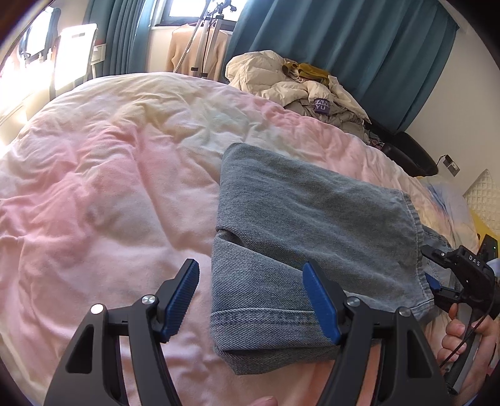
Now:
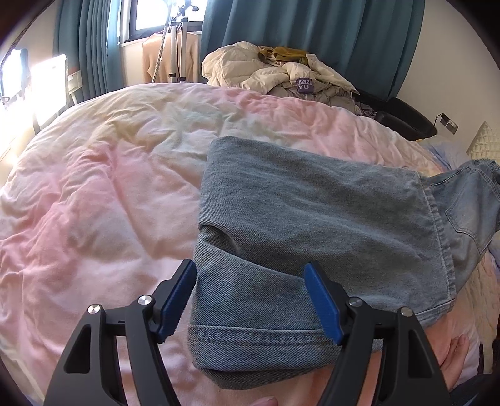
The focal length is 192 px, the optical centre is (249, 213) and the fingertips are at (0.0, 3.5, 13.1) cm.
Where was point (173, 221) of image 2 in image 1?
[200, 216]
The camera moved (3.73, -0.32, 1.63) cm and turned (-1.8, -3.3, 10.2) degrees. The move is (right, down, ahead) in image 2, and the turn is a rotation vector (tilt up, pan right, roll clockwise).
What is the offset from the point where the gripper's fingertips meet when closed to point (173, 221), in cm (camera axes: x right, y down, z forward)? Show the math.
Match in image 1: (200, 216)
Lens distortion: too large to triangulate
Depth ≈ 18.2 cm
Right of the camera ≈ -7.6 cm
Down from the camera ≈ 0.9 cm
Offset = (right, down, depth) - fingertips = (-7.6, 0.9, 18.2) - (0.0, 3.5, 13.1) = (-7.6, -2.6, 5.1) cm
Would the fingertips close on that exact spot? no
